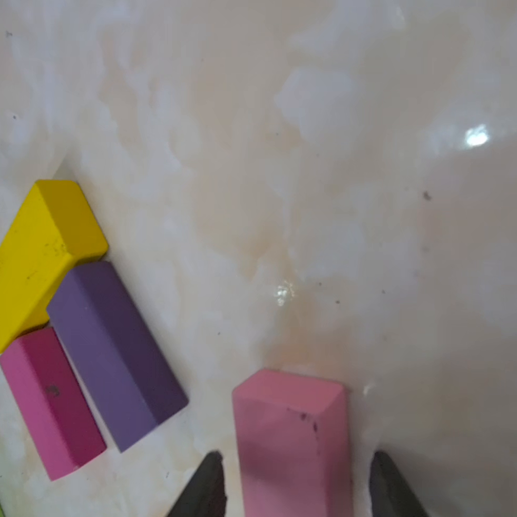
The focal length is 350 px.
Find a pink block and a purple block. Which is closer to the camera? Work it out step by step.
Pink block: at (67, 439), depth ~ 15.4 cm
Purple block: at (127, 376), depth ~ 12.1 cm
Depths: 12.1 < 15.4
Closer: purple block
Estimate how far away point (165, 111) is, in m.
0.12
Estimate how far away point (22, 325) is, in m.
0.16
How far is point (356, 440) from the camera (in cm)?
10.2
